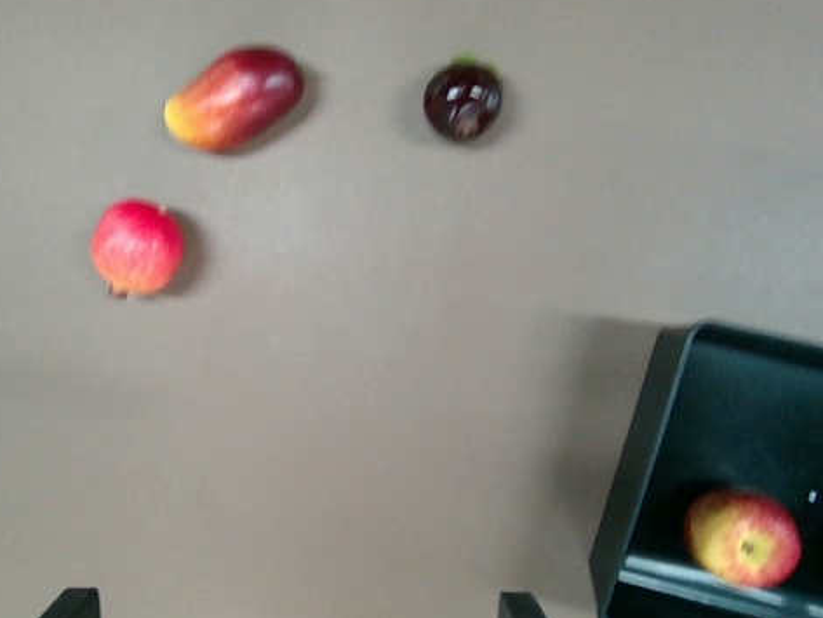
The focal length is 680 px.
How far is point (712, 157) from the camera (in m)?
0.53
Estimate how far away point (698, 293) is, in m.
0.54
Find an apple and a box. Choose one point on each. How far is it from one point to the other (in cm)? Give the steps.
Apple: at (740, 530), depth ≈ 50.0 cm
Box: at (785, 416), depth ≈ 54.2 cm
Gap across the image ≈ 10.3 cm
Depth gap = 54.2 - 50.0 = 4.2 cm
Total distance = sqrt(gap across the image^2 + depth gap^2) = sqrt(10.3^2 + 4.2^2) = 11.1 cm
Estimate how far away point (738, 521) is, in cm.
50.0
